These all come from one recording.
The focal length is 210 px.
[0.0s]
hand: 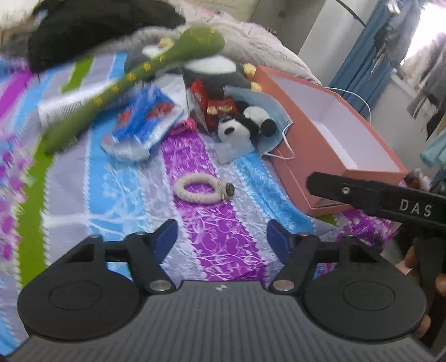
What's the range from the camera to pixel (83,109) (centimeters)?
About 27.7 cm.
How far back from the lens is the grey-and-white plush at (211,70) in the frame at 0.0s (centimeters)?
It's 39.9 cm away.
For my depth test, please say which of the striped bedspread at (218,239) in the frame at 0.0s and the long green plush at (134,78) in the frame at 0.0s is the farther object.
The long green plush sits farther back.
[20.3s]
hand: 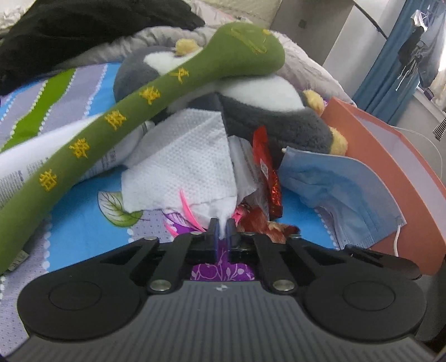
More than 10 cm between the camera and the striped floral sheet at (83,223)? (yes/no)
Yes.
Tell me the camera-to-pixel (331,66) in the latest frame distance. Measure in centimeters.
The depth is 156.8 cm.
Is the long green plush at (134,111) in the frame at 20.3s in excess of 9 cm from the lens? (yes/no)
Yes.
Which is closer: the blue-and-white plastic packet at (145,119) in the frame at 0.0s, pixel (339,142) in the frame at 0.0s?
The blue-and-white plastic packet at (145,119) in the frame at 0.0s sits closer.
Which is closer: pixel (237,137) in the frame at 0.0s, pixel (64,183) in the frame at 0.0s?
Pixel (64,183) in the frame at 0.0s is closest.
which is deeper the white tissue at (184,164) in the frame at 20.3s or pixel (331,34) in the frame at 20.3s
Looks like pixel (331,34) in the frame at 20.3s.
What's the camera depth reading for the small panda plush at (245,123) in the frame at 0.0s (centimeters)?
The camera is 37.2 cm from the small panda plush at (245,123) in the frame at 0.0s.
